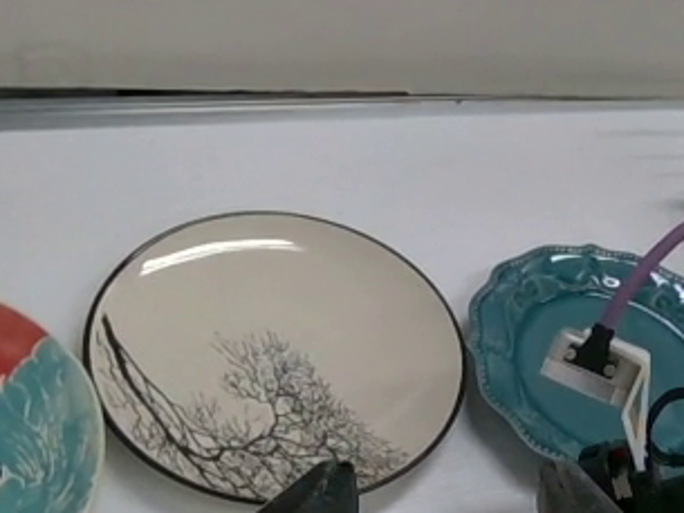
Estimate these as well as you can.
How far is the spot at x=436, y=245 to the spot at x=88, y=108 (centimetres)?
The spot at x=436, y=245 and the spot at x=88, y=108 sit about 26.2 cm from each other.
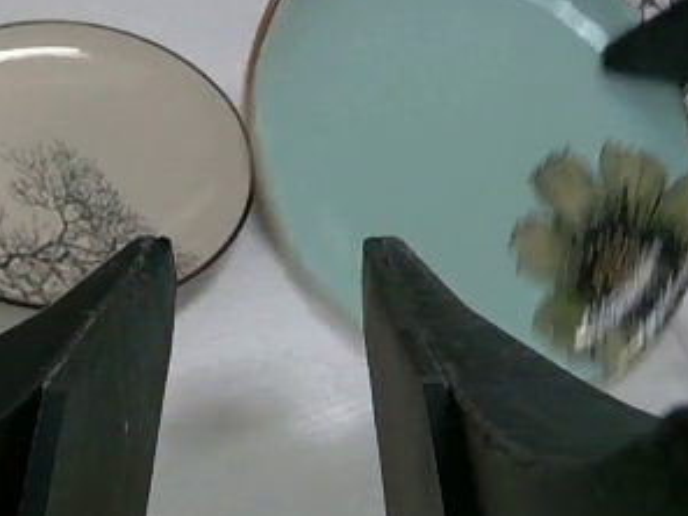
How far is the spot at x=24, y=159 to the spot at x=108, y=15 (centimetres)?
The spot at x=24, y=159 and the spot at x=108, y=15 sit about 14.5 cm from each other.
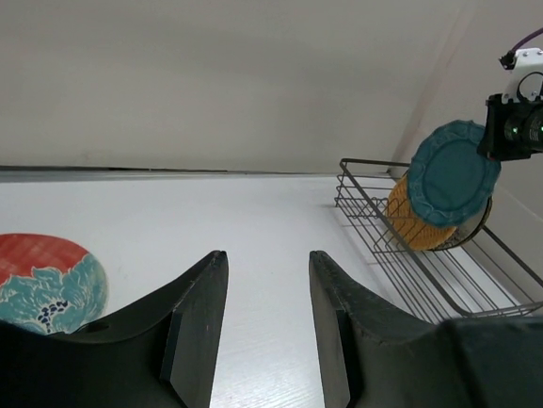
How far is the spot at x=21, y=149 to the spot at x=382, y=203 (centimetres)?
The spot at x=21, y=149 and the spot at x=382, y=203 sit about 75.4 cm from each other.
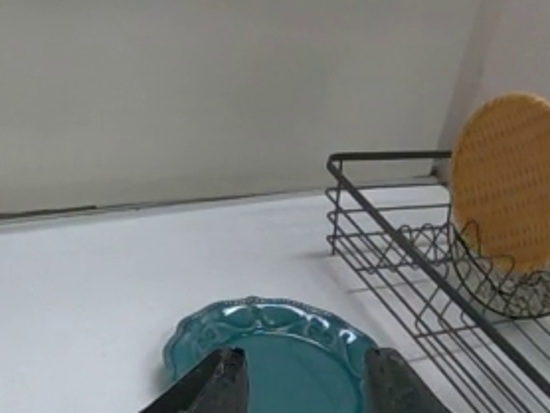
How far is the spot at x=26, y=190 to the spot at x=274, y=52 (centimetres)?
The spot at x=26, y=190 and the spot at x=274, y=52 sit about 30.1 cm from each other.
